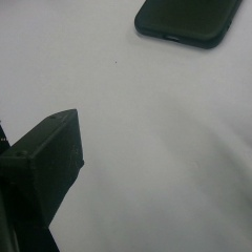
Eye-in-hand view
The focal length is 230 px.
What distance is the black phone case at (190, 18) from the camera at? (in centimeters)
Close to 17.0 cm.
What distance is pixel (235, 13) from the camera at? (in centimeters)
Close to 16.7 cm.
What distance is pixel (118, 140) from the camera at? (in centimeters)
Close to 16.6 cm.
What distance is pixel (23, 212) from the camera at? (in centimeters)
Close to 7.4 cm.
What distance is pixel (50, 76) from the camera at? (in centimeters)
Close to 22.0 cm.
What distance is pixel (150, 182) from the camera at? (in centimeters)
Close to 14.4 cm.
